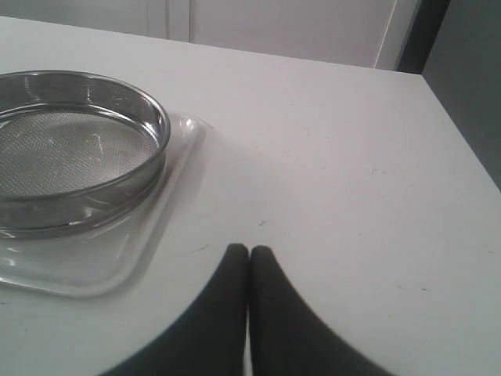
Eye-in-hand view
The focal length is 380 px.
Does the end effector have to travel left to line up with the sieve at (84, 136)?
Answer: yep
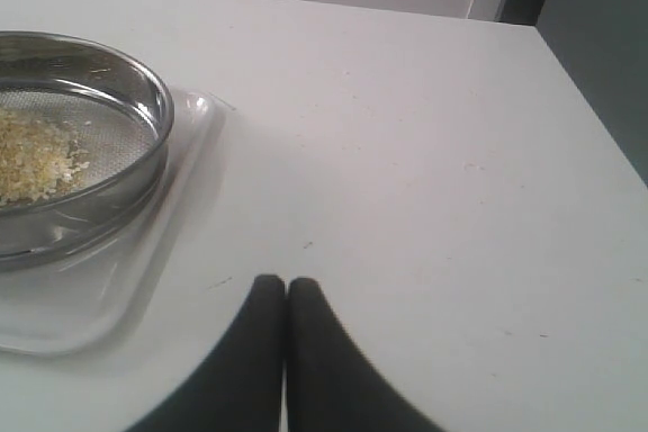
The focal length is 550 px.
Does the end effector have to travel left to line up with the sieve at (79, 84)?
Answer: yep
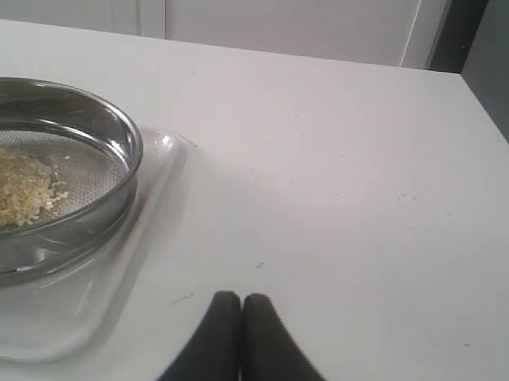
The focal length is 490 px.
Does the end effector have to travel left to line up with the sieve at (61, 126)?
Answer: yep
